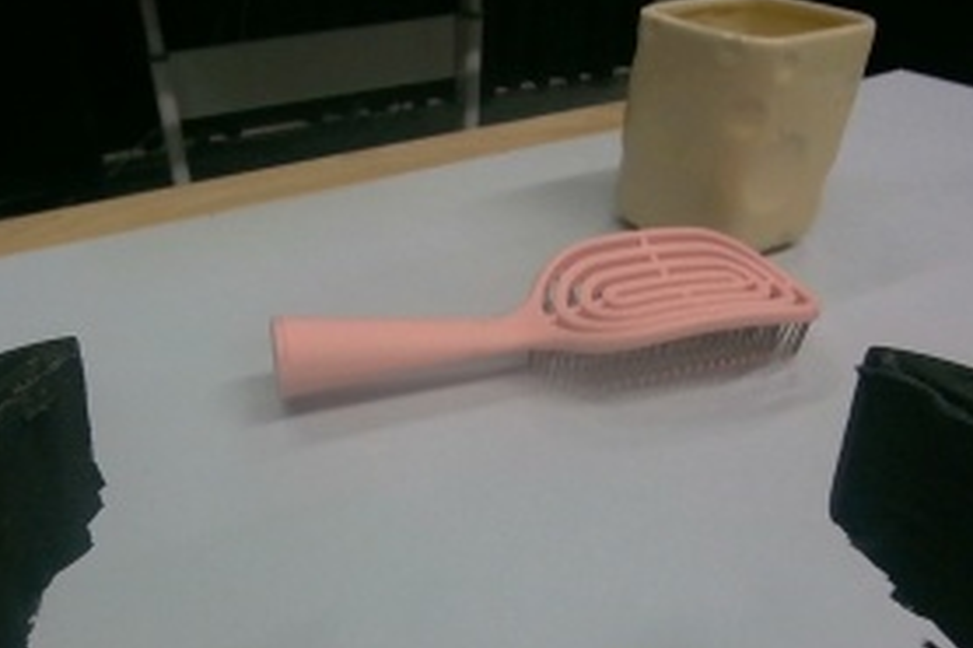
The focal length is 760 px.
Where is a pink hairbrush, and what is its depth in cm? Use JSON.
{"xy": [656, 302], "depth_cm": 29.8}
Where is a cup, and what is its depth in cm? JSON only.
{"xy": [750, 57], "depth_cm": 31.9}
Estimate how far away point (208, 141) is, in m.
2.17
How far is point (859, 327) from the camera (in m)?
0.34
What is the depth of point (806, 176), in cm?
36.3
